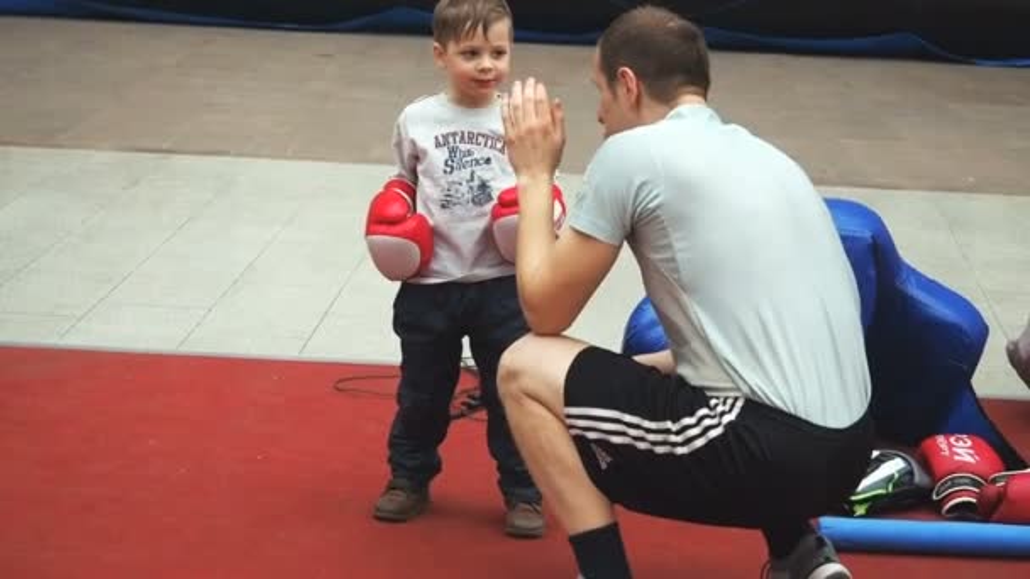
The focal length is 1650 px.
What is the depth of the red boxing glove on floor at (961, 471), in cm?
415.6
